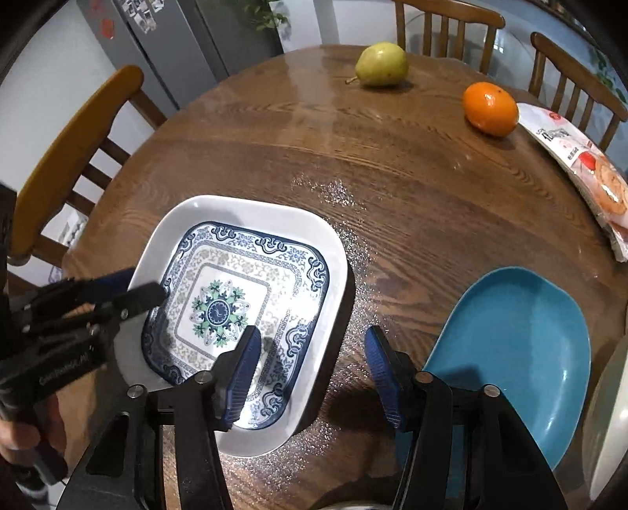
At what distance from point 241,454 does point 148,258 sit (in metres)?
0.144

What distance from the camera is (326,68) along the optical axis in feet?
0.856

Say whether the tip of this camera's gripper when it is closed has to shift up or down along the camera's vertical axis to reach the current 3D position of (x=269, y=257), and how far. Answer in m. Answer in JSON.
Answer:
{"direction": "up", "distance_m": 0.043}

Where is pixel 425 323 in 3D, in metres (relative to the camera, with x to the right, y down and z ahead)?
(0.064, 0.031, 0.124)

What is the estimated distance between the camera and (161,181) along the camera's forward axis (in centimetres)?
21.9

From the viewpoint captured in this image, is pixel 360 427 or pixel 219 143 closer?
pixel 360 427

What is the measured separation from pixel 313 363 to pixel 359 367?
0.026m

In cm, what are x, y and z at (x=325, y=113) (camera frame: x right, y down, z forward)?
(1.4, -15.7, 20.9)

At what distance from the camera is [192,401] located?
63 mm

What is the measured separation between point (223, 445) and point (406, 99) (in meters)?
0.334

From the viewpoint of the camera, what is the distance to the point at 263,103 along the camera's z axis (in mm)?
241

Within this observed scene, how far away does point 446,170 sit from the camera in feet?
0.524

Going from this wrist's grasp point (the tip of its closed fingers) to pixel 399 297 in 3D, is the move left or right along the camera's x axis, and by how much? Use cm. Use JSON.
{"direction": "right", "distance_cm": 4.9}

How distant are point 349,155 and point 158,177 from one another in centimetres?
21.3

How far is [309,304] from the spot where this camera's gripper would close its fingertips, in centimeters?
1.7

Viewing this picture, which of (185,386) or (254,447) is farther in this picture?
(254,447)

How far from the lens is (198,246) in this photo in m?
0.163

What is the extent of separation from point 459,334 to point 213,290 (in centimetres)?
15.1

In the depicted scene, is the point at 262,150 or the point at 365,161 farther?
the point at 262,150

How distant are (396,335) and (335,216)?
0.282ft

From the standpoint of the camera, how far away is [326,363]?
0.126 metres

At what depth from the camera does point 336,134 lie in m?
0.193

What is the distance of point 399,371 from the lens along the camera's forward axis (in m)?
0.082

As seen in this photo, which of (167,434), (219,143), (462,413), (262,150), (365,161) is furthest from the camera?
(219,143)

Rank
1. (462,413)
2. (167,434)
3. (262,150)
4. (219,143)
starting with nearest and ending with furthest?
1. (462,413)
2. (167,434)
3. (262,150)
4. (219,143)

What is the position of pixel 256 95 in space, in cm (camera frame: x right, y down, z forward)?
(-7.3, -23.1, 25.6)

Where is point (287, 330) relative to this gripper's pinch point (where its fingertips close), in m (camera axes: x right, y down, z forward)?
(-0.015, -0.002, 0.002)
